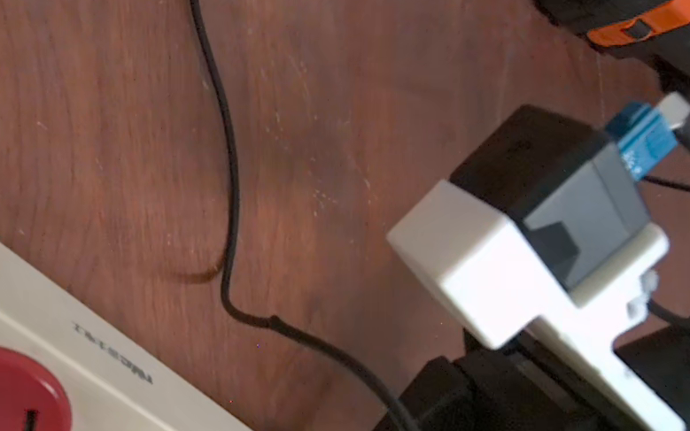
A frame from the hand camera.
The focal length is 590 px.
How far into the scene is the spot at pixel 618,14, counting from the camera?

39.4 centimeters

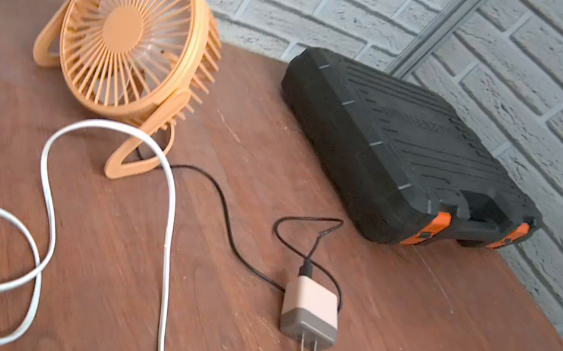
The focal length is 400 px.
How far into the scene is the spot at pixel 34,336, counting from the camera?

19.9 centimeters

